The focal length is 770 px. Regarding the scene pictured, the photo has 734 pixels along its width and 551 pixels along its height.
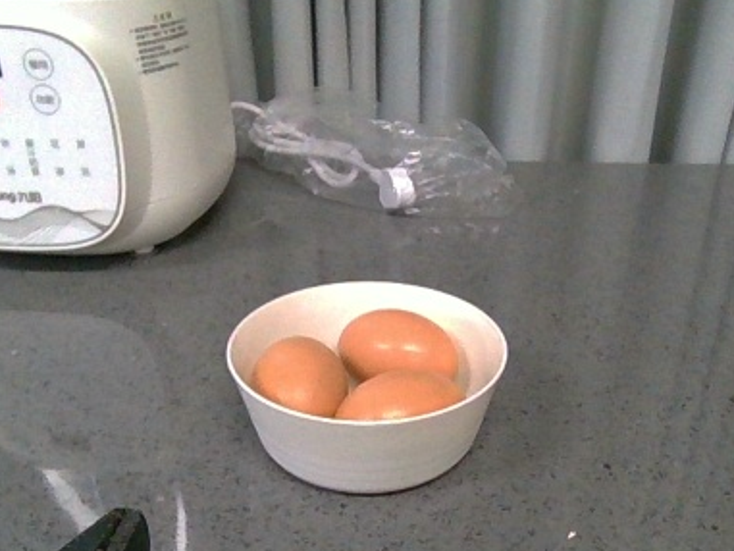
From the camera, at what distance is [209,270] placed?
510mm

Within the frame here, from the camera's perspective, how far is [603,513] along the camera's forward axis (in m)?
0.30

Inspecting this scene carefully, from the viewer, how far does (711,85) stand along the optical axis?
714mm

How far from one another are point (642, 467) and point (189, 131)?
1.134 feet

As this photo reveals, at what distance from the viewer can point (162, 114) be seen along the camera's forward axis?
1.588 feet

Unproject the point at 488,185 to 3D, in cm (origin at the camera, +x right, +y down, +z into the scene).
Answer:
(9.5, -6.9, 61.1)

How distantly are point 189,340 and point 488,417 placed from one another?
0.569 feet

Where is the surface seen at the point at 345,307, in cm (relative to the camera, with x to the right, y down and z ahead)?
(-1.0, 1.6, 37.6)

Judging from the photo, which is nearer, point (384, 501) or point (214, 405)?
point (384, 501)

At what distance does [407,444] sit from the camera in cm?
28.5

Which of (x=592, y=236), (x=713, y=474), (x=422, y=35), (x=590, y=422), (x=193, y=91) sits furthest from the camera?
(x=422, y=35)

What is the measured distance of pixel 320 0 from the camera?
0.69 metres

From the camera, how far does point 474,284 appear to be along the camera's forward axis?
1.616 ft

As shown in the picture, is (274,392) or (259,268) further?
(259,268)

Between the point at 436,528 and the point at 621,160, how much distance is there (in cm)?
54.6

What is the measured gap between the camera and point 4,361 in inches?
16.02

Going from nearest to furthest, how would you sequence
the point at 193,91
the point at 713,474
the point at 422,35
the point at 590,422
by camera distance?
the point at 713,474, the point at 590,422, the point at 193,91, the point at 422,35

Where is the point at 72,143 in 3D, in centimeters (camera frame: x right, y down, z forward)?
(-17.1, -7.6, 45.9)

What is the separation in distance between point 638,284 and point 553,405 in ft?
0.53

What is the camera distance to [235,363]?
0.32 metres

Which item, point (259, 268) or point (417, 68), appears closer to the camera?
point (259, 268)

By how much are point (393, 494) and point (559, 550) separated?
7.0 cm

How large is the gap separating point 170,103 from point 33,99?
78mm
